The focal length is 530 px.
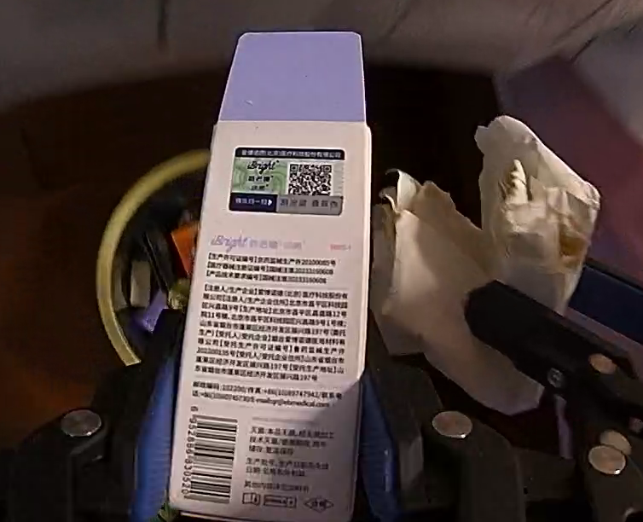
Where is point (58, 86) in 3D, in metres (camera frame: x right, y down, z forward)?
(-0.114, -0.075, 0.200)

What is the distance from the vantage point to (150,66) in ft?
0.673

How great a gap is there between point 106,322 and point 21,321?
0.916ft

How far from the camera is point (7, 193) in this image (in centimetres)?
60.7

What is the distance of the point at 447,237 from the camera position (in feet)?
0.495

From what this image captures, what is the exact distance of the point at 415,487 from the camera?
2.90 inches

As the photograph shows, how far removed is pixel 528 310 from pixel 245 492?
0.264 feet

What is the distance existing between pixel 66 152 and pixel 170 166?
0.285 m

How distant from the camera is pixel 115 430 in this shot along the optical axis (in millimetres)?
78

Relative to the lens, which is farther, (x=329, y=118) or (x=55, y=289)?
(x=55, y=289)

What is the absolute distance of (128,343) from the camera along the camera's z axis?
1.409 ft

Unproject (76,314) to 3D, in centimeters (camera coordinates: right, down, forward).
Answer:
(-31.7, 7.7, 63.4)

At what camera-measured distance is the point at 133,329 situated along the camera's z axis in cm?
50.1

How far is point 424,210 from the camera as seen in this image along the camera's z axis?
154 millimetres

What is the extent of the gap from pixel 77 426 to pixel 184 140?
2.191ft

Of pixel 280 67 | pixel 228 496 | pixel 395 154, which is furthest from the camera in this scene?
pixel 395 154

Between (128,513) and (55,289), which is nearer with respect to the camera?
(128,513)

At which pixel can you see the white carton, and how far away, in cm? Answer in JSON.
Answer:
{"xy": [273, 325], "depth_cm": 9.9}
